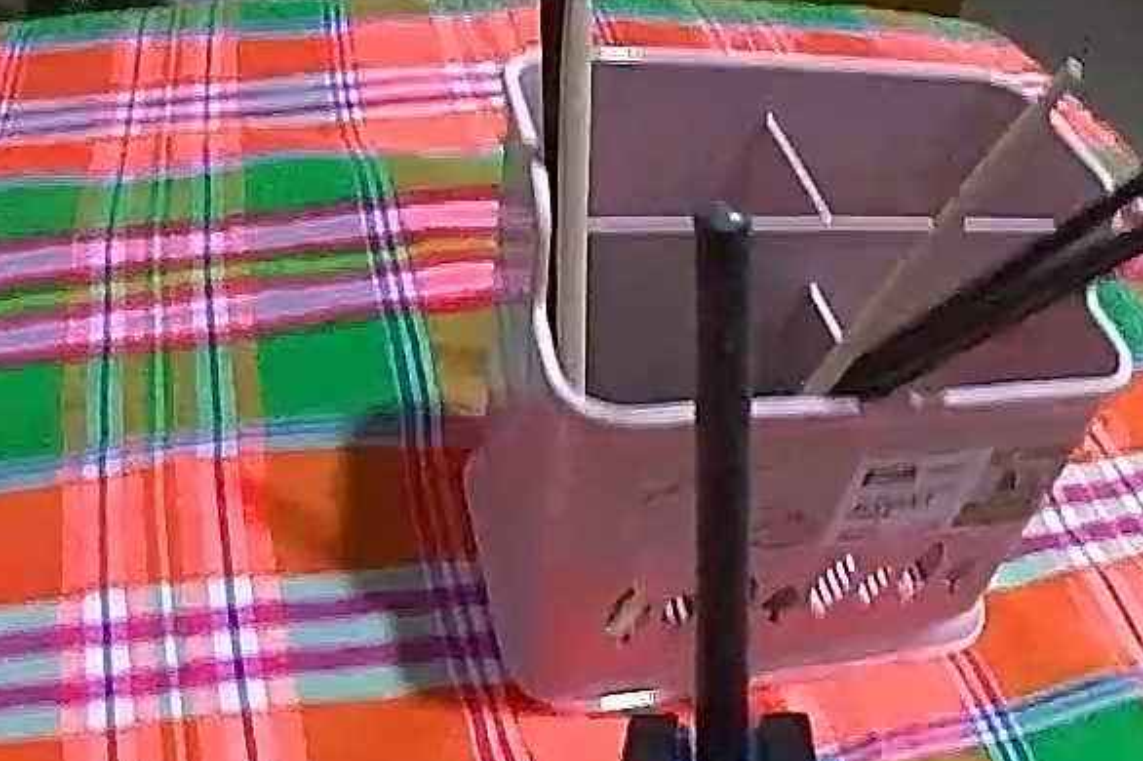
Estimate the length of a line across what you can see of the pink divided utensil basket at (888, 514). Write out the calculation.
Actual size: about 16.9 cm
Edge pixels: (786, 674), (814, 58)
Apparent size = sqrt((814 - 786)^2 + (674 - 58)^2) = 617 px
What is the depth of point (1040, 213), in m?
0.316
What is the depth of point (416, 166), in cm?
44.9
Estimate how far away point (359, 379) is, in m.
0.367
